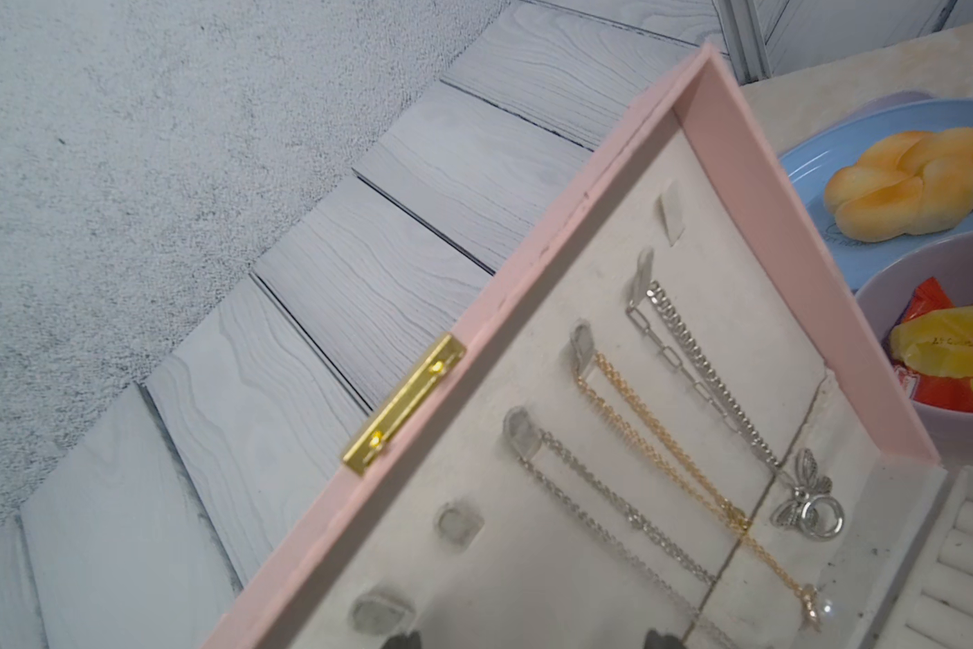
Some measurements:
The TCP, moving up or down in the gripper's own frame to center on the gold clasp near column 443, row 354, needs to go 0.051 m up.
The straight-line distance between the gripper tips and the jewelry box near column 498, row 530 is 0.022 m.
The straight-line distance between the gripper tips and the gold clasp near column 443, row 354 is 0.057 m.
